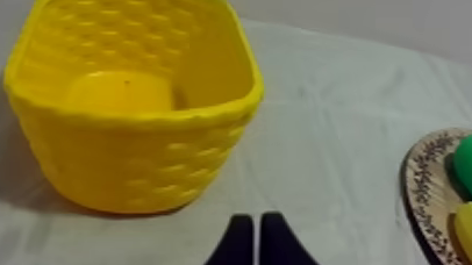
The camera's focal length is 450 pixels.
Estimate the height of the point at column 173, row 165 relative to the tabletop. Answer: 6.3 centimetres
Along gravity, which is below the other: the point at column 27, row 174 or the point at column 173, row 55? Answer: the point at column 27, row 174
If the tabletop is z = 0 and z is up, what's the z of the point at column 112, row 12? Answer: 7.4 centimetres
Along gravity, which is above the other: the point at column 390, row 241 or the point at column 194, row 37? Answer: the point at column 194, row 37
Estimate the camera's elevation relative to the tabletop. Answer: 28.4 centimetres
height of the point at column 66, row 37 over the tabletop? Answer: 5.5 centimetres
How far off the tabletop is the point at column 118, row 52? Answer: 2.7 centimetres
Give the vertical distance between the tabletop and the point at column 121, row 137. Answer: 9.4 centimetres
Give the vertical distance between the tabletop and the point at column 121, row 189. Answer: 3.8 centimetres
